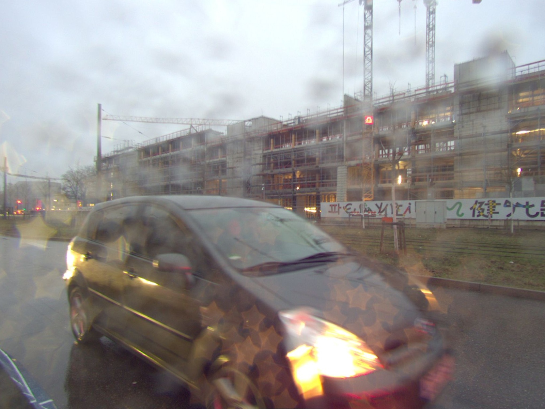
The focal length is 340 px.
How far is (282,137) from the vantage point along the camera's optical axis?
65372 millimetres

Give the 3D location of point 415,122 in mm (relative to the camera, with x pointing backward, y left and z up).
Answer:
(-10128, -4359, 2404)

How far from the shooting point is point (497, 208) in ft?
105

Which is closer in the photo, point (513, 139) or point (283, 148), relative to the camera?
point (513, 139)

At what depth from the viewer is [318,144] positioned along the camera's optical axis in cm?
5631

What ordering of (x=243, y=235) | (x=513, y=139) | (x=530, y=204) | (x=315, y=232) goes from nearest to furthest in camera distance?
(x=315, y=232) < (x=243, y=235) < (x=530, y=204) < (x=513, y=139)

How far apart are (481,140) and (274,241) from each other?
144 ft

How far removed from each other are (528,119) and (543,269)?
127 ft

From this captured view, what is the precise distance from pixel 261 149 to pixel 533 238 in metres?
52.2

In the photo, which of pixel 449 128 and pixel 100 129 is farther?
pixel 449 128

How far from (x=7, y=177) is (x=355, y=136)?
183 ft

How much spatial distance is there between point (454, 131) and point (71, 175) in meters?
42.3

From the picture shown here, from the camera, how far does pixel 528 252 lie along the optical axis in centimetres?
1190

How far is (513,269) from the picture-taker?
7655mm

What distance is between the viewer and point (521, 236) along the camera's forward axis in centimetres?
1919

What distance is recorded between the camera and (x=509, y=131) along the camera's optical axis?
118 ft

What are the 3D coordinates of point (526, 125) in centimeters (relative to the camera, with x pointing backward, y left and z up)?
(-4062, -3142, 952)

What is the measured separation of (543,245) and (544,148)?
28.1 meters

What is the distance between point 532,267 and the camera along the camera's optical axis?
8774 millimetres

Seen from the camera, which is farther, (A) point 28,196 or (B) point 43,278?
(A) point 28,196

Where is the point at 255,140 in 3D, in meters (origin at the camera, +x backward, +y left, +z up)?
(-67.38, 3.29, 12.21)

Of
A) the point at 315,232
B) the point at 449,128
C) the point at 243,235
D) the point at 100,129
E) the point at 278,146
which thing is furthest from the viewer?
the point at 278,146

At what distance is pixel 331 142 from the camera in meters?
54.5
